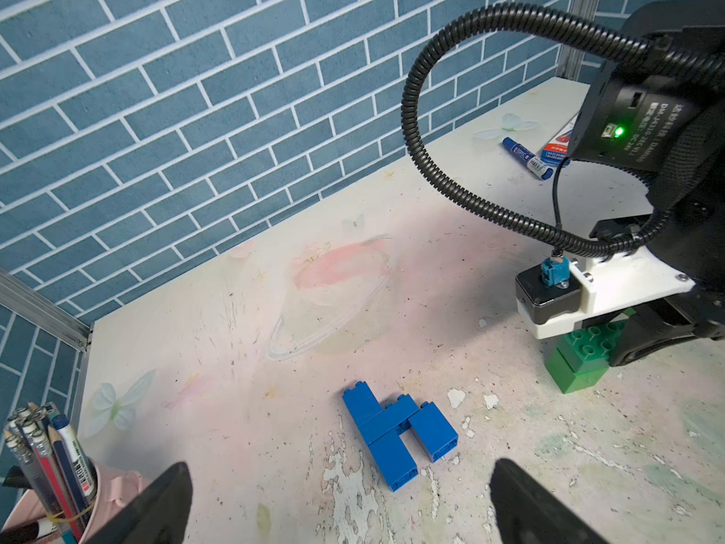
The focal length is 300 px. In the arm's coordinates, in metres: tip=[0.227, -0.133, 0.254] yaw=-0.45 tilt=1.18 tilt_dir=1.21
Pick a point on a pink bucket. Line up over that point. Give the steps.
Pink bucket: pixel (119, 486)
Where the gripper would land: (402, 532)
Offset right in the picture ~ -0.243 m
Offset up in the picture ~ 0.031 m
Picture right, in the arm's axes = (cos(yaw), sin(yaw)) = (cos(-0.45), sin(-0.45)) = (0.900, -0.435)
Picture up, in the arm's axes = (-sin(yaw), cos(yaw)) = (0.435, 0.900)
Move = offset right * picture right + offset up * picture up = -0.243 * (0.900, -0.435) + 0.031 * (0.435, 0.900) = (-0.205, 0.134) m
Target = tip + move = (0.227, -0.133) + (-0.205, 0.134) = (0.022, 0.001) m
Distance to move = sqrt((-0.205)**2 + 0.134**2) = 0.245 m
Lined up to begin with (within 0.02 m)? 0.245 >= 0.02, so no
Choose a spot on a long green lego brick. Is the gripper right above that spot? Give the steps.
Long green lego brick: pixel (572, 380)
Where the gripper would land: (402, 532)
Offset right in the picture ~ 0.177 m
Offset up in the picture ~ 0.103 m
Picture right, in the arm's axes = (cos(yaw), sin(yaw)) = (cos(-0.45), sin(-0.45)) = (0.900, -0.435)
Picture up, in the arm's axes = (-sin(yaw), cos(yaw)) = (0.435, 0.900)
Move = offset right * picture right + offset up * picture up = 0.177 * (0.900, -0.435) + 0.103 * (0.435, 0.900) = (0.204, 0.016) m
Target = tip + move = (0.227, -0.133) + (0.204, 0.016) = (0.431, -0.117) m
Distance to move = sqrt(0.204**2 + 0.016**2) = 0.205 m
Lined up (within 0.02 m)? 0.205 >= 0.02, so no
